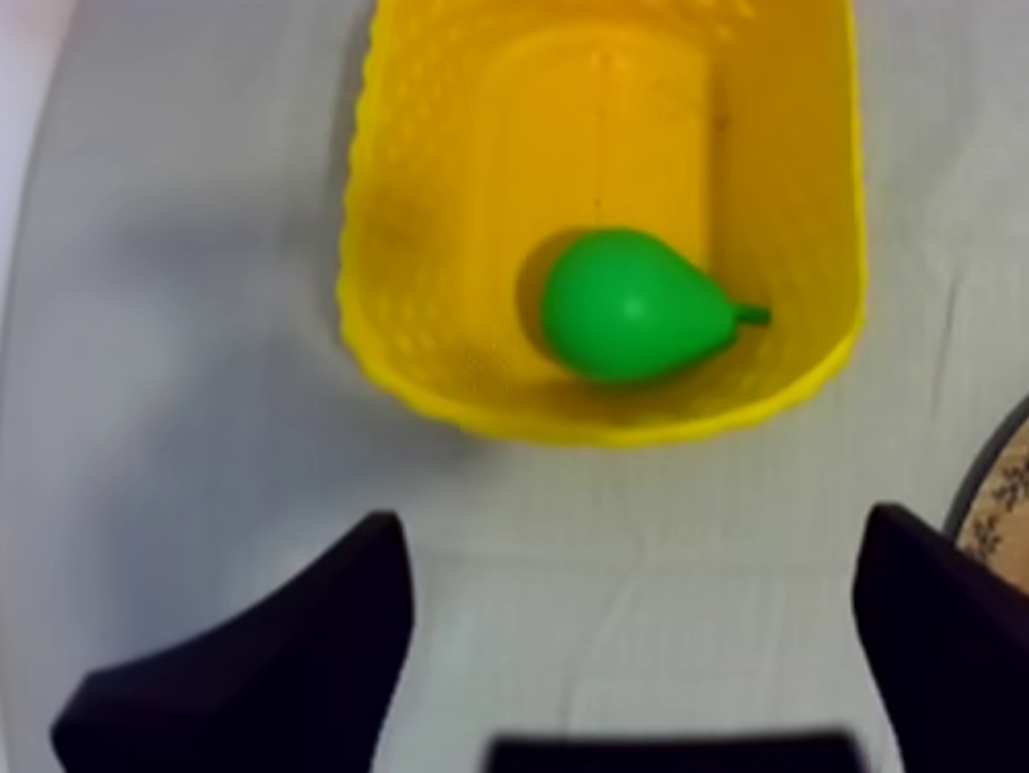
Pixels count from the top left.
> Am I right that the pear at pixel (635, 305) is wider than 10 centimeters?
No
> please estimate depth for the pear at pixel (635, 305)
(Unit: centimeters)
Approximately 32.9 centimeters.
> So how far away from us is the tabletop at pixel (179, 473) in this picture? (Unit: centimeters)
I'd say 37.1 centimeters.
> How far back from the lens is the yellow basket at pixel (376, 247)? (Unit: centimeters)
The yellow basket at pixel (376, 247) sits about 28.3 centimeters away.
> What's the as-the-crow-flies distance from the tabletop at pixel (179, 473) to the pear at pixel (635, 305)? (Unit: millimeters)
Around 256 millimeters, point to point.
